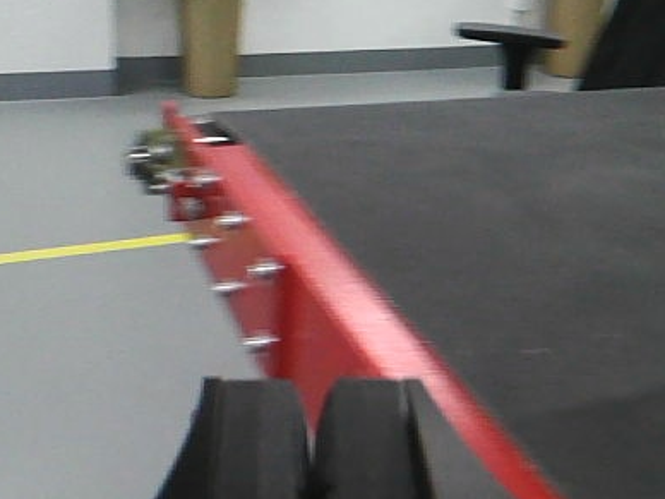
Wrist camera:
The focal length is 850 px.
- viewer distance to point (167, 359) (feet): 6.3
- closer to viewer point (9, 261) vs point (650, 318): point (650, 318)
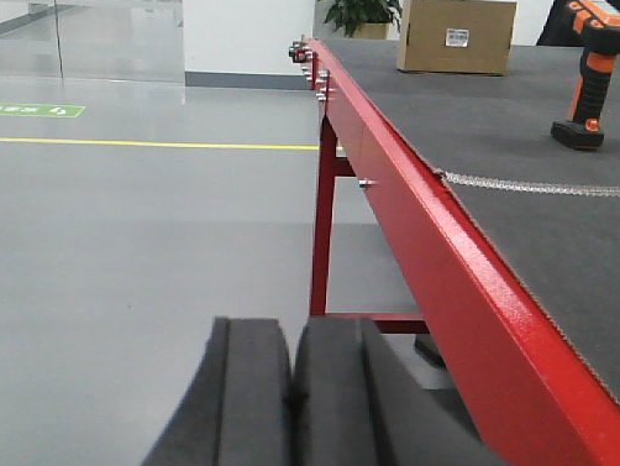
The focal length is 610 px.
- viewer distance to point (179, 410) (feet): 0.3
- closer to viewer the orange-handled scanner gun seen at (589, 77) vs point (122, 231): orange-handled scanner gun seen at (589, 77)
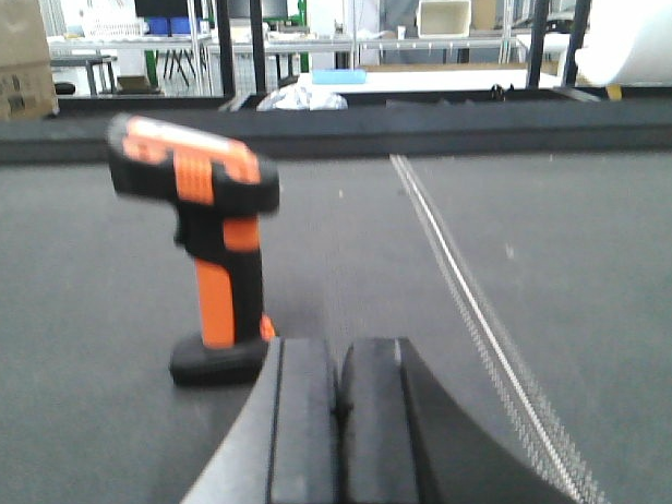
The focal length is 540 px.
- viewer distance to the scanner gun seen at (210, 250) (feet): 1.1
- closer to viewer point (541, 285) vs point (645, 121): point (541, 285)
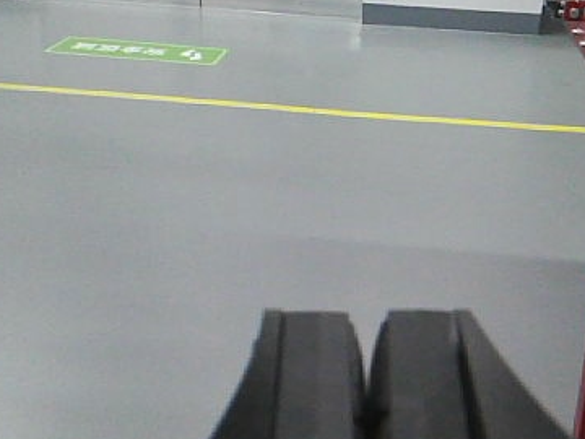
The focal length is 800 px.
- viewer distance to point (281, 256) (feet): 6.9
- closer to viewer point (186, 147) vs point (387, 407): point (387, 407)
